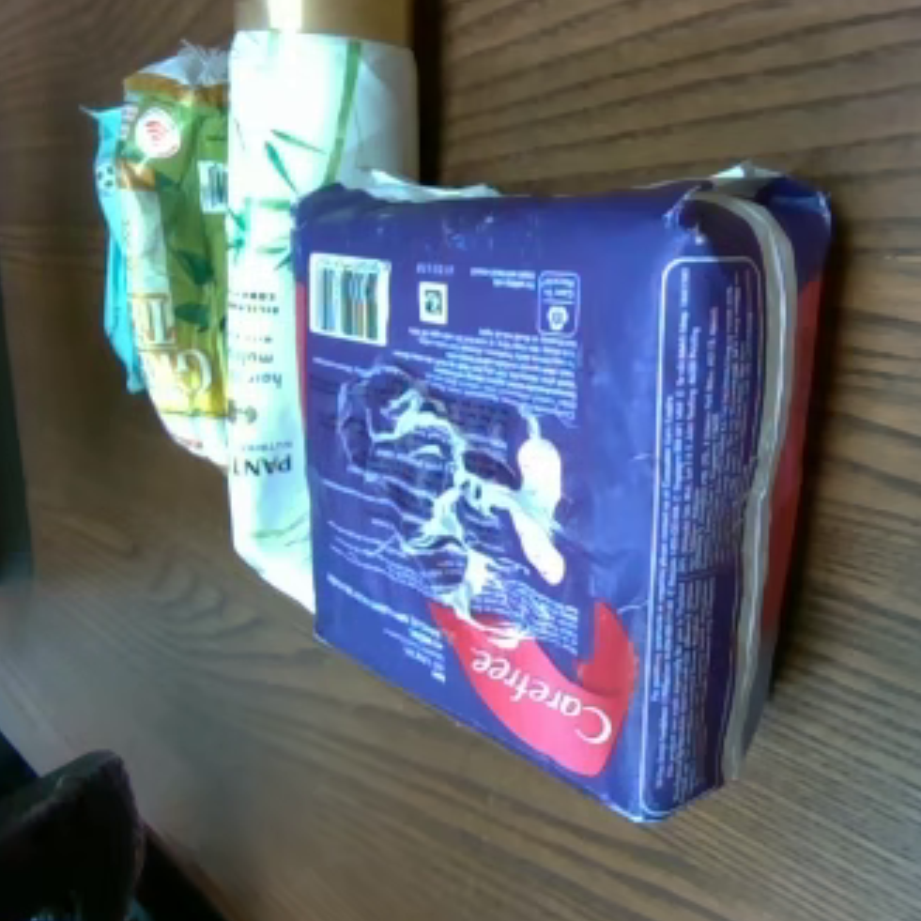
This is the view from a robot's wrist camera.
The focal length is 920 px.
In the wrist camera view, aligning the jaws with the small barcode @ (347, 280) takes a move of 5.3 centimetres left and 2.4 centimetres up.
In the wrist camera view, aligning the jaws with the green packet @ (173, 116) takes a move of 12.1 centimetres left and 5.4 centimetres up.
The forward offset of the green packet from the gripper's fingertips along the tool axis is 21.6 centimetres.
